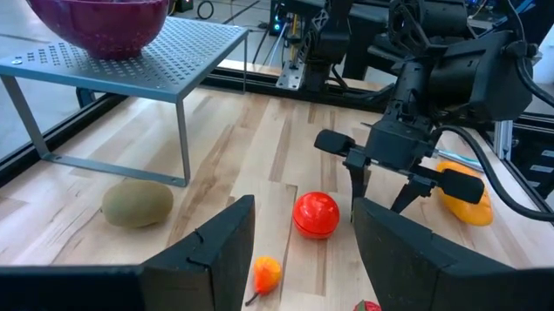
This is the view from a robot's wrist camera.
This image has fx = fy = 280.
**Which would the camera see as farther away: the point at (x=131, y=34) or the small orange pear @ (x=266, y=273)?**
The point at (x=131, y=34), it's more distant.

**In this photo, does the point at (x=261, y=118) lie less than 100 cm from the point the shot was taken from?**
yes

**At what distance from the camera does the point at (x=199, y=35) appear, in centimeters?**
It's about 48.0 cm away.

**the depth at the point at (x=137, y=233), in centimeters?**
I'd estimate 31.3 cm.

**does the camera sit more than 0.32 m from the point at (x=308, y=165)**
yes

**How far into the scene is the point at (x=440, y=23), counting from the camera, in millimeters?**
Its depth is about 298 mm.

